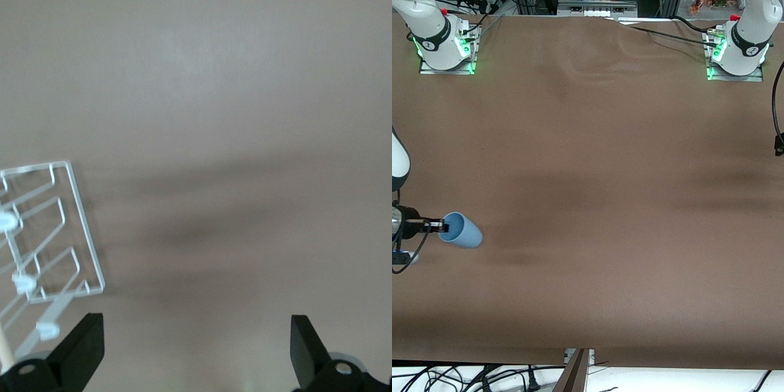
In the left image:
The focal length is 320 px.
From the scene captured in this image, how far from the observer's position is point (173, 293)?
1.848 feet

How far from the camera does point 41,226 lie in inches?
21.19

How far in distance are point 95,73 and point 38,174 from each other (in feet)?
0.599

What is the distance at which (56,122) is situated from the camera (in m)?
0.490

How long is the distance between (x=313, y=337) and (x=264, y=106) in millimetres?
402

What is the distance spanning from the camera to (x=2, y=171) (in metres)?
0.513

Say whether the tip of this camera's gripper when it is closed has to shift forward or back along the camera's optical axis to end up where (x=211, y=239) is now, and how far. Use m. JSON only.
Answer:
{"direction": "forward", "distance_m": 0.369}

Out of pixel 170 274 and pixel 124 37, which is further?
pixel 170 274

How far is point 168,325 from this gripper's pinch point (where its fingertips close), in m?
0.457

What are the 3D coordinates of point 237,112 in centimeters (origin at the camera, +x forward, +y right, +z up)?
(47.4, 6.4, 12.6)

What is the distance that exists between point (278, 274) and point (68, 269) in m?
0.362

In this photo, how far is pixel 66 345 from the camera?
4.77 inches

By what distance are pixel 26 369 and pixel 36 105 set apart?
461 mm

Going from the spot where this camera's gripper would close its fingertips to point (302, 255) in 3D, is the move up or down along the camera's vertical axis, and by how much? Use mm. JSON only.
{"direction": "down", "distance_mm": 38}

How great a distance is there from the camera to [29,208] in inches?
20.84

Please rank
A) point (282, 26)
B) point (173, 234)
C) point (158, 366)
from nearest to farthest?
point (282, 26)
point (173, 234)
point (158, 366)

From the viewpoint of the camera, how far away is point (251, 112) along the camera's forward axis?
18.62 inches

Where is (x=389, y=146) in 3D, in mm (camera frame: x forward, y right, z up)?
(476, 305, 79)

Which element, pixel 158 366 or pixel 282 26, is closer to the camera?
pixel 282 26

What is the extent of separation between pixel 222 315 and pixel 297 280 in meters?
0.152

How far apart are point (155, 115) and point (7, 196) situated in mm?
271

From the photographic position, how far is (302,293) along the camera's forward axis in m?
0.553

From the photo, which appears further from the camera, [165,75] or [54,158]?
[54,158]

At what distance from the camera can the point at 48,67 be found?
0.470 m

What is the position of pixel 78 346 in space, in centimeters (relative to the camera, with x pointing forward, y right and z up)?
(12.5, -4.6, -5.9)

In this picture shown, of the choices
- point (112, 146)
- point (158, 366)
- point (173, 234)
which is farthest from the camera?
point (158, 366)

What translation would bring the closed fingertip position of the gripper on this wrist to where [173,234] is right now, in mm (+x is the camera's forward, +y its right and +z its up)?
(369, -40, -1)
